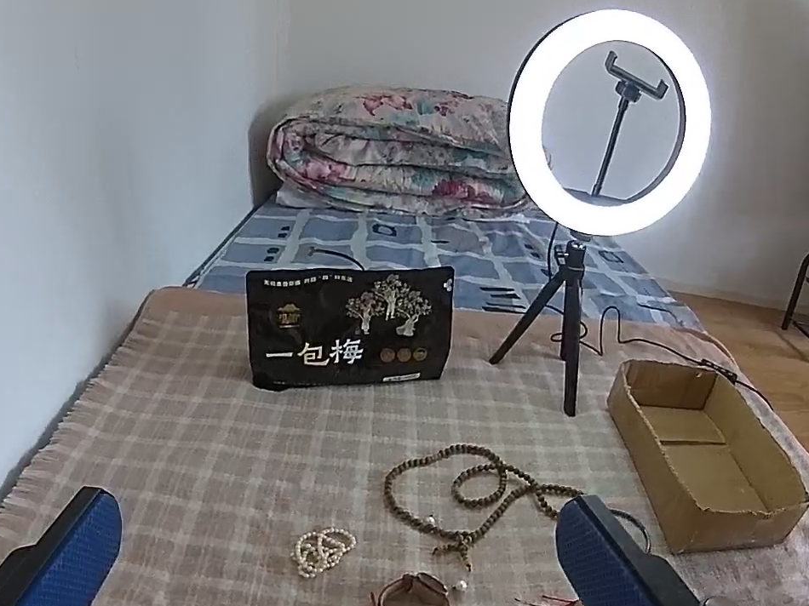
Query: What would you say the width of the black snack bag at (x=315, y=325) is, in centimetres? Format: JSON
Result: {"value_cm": 13.8}
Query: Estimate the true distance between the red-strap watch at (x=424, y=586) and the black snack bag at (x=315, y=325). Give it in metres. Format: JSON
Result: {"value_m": 0.317}
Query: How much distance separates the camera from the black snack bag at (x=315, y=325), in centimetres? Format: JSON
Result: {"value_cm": 59.2}
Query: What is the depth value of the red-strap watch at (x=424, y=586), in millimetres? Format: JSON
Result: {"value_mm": 370}
